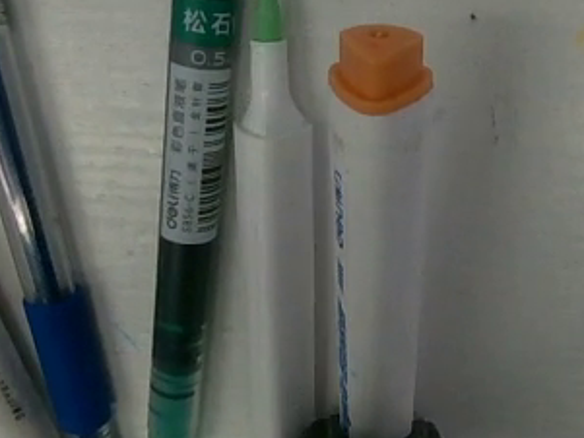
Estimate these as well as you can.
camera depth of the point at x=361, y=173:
11.1 cm
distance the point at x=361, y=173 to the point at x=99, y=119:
4.9 cm
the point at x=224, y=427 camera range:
15.4 cm
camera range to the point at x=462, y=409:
14.1 cm
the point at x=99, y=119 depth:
13.4 cm
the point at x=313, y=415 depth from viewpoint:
14.7 cm
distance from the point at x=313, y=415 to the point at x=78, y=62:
7.6 cm
